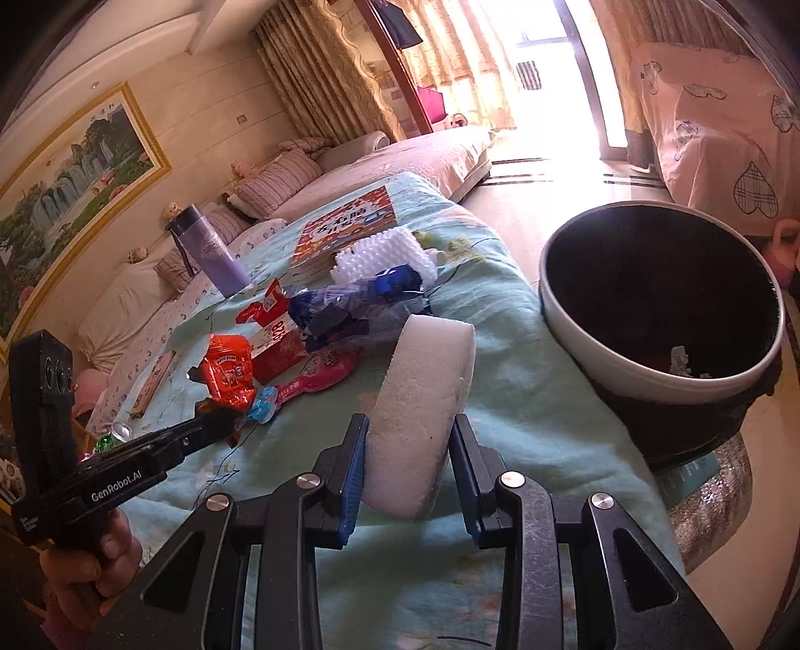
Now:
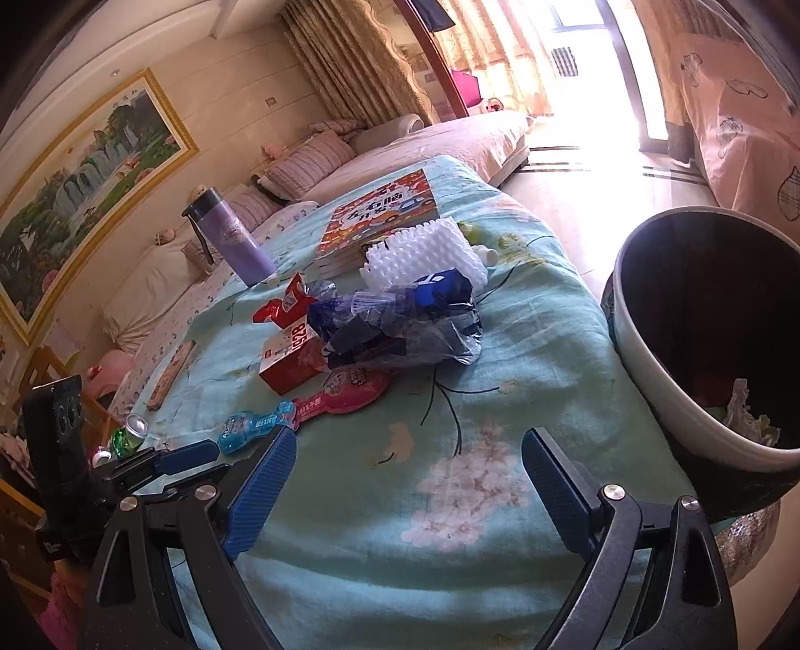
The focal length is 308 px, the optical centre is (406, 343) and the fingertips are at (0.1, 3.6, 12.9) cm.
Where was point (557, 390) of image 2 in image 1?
[493, 354]
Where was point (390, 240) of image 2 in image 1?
[355, 247]
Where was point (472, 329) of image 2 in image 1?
[424, 313]
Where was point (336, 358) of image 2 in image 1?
[312, 341]
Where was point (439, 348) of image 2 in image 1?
[396, 327]
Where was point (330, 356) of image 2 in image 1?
[308, 340]
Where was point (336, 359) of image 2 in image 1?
[312, 343]
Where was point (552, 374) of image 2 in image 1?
[490, 342]
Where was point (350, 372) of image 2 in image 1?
[323, 356]
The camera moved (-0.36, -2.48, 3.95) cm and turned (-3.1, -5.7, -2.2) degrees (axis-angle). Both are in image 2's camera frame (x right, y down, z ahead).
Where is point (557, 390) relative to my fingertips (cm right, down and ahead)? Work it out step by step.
Match in image 1: (493, 354)
Lens distortion: too large to triangulate
Estimated depth ≈ 14.1 cm
Right of the camera ≈ 7.6 cm
Down from the camera ≈ 2.4 cm
Offset = (right, down, depth) - fingertips = (7.6, 2.4, 14.1) - (0.1, 3.6, 12.9) = (7.5, -1.2, 1.2) cm
Would the fingertips close on that exact spot? no
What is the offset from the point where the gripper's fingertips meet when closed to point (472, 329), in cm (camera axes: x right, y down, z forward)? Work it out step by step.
Match in image 1: (424, 313)
Lens distortion: small
With the camera's turn undone = (424, 313) rotated by (3.1, 5.7, 2.2) degrees = (457, 297)
Parallax in y = 297 - 329 = -32 px
Pixels from centre = 297 - 343 = -46 px
Depth = (focal length × move down - pixels from centre × move ahead) / parallax = (308 × (-2.48) - (-46) × 3.95) / (-32) = (-763.84 - (-181.7)) / (-32) = -582.14 / (-32) = 18.2 cm
Right of the camera = (x - centre x) × depth / focal length = (472 - 406) × 18.2 / 308 = 3.9 cm
Down from the camera = (y - centre y) × depth / focal length = (329 - 343) × 18.2 / 308 = -0.8 cm
Offset = (right, down, depth) - fingertips = (3.9, -0.8, 18.2) - (0.1, 3.6, 12.9) = (3.8, -4.4, 5.3) cm
Would the fingertips close on that exact spot? no
